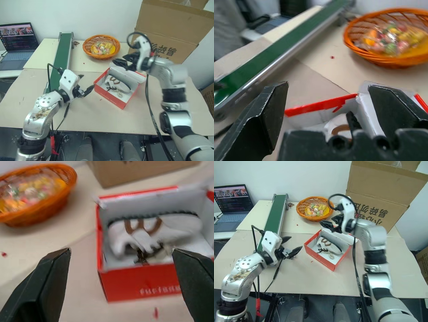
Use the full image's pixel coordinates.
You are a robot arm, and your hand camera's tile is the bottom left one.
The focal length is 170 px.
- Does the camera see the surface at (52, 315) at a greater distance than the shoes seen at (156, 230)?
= no
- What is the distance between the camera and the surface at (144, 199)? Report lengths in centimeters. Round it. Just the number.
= 29
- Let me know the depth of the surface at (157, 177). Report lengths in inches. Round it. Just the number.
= 20
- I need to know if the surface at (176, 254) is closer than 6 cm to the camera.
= no
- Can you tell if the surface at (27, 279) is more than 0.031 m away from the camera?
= yes
